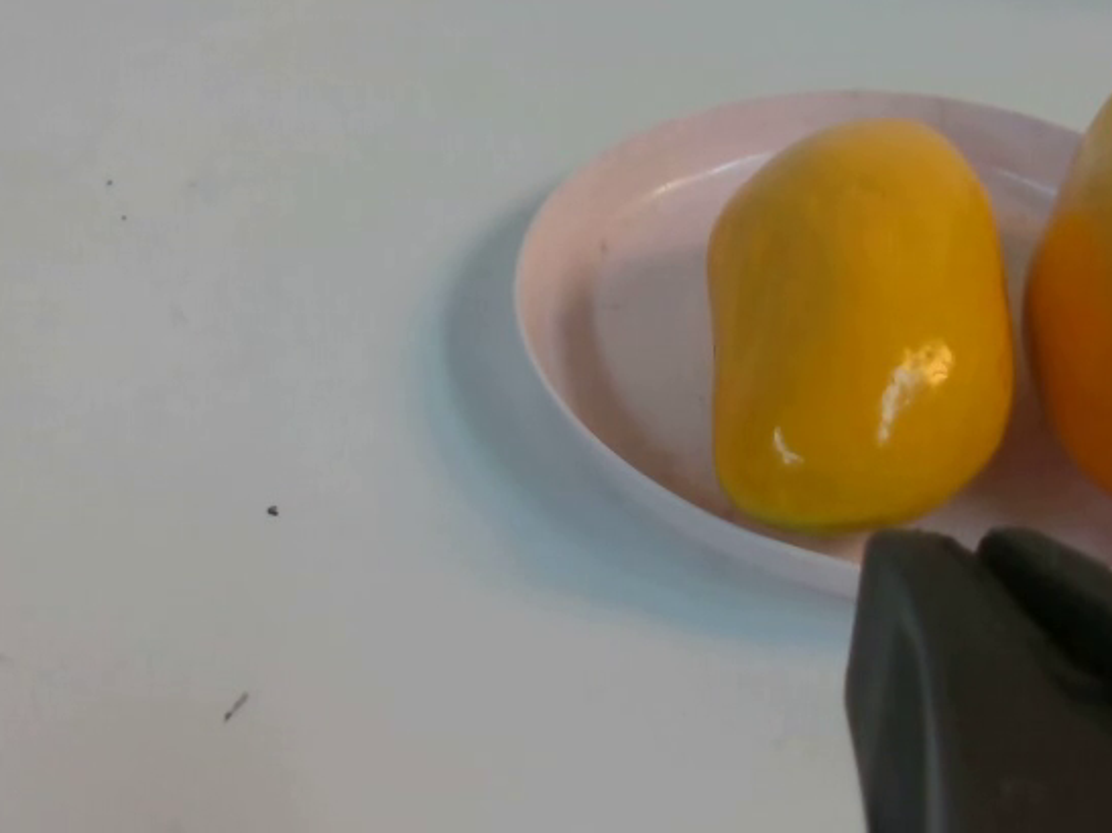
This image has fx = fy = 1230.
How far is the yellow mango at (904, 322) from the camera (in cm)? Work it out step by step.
True size ~ 6.1 cm
Edges: (714, 330), (1008, 319)
Size in the image = sqrt((1008 - 714)**2 + (330 - 319)**2) = 294 px
Distance from the camera = focal length * true size / size in the image = 1230 * 6.1 / 294 = 25.5 cm
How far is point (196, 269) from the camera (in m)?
0.360
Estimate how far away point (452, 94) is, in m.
0.430
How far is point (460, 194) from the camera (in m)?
0.384
